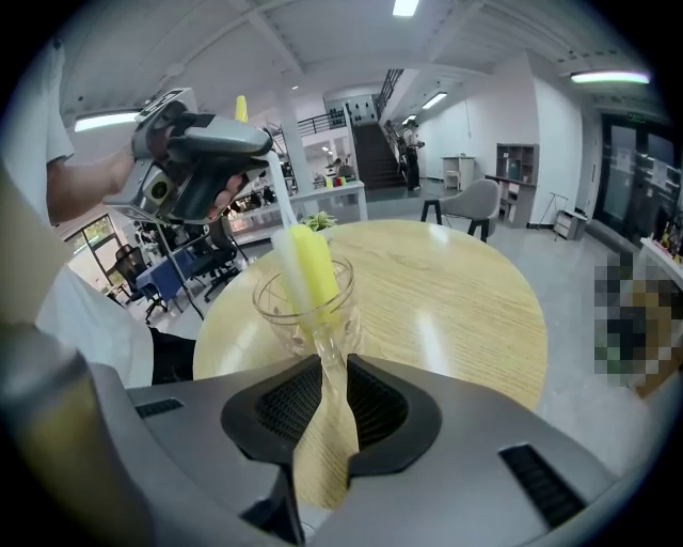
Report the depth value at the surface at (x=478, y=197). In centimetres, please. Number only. 77
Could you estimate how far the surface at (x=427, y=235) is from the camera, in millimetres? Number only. 349
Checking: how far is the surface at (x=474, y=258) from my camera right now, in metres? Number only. 0.24
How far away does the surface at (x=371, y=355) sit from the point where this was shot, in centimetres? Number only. 15
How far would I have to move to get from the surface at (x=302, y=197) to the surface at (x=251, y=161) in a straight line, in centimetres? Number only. 141
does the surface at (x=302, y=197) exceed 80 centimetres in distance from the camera yes
